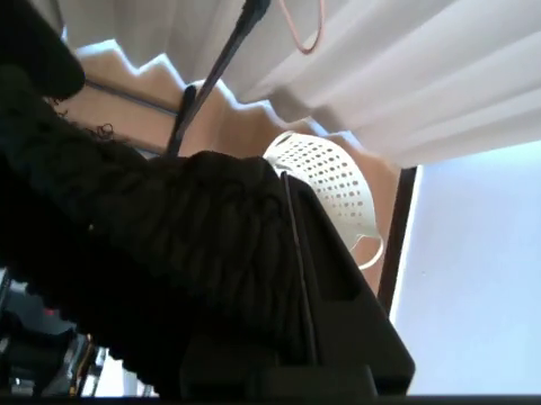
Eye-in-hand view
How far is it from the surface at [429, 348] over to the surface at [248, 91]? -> Roughly 105 cm.
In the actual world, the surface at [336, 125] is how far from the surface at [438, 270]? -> Roughly 63 cm.
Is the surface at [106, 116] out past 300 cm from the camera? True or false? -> False.
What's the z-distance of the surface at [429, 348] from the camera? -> Roughly 124 cm.
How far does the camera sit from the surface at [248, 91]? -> Roughly 120 cm.
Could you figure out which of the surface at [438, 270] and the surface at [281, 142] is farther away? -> The surface at [438, 270].
